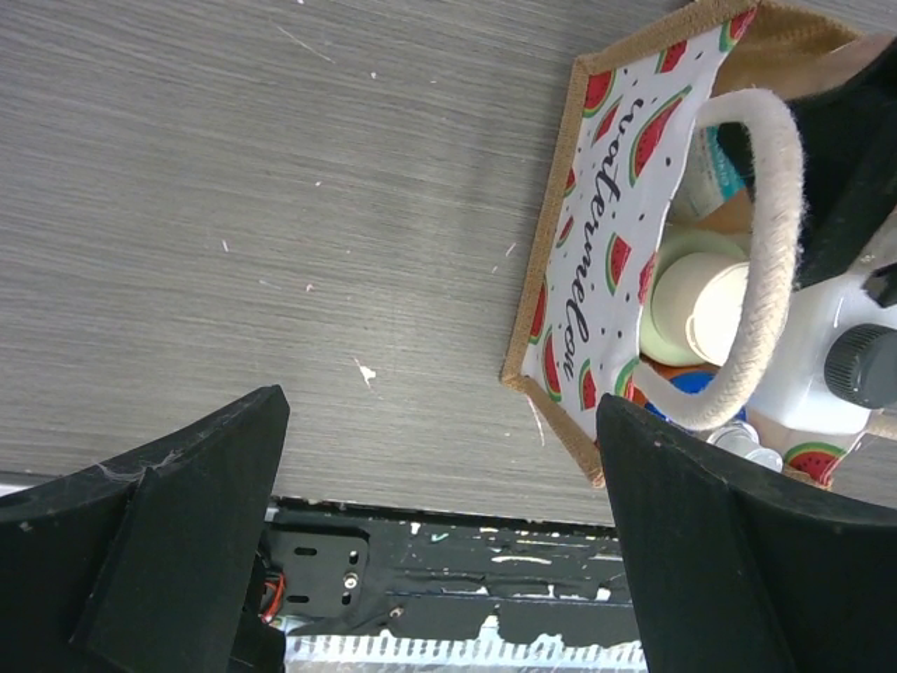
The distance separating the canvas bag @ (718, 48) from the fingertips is 19 cm.
